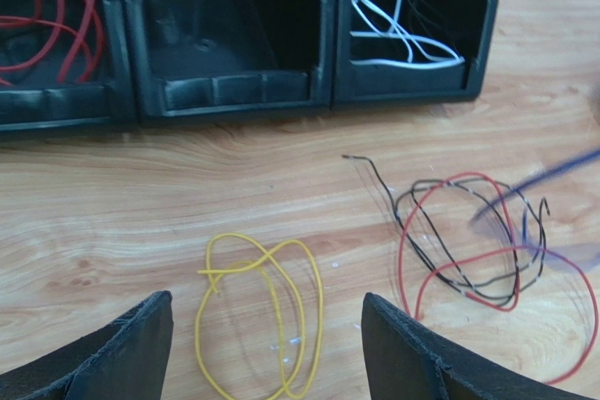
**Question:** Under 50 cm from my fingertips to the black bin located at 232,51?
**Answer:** Yes.

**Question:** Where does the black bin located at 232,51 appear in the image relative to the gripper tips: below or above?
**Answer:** Above.

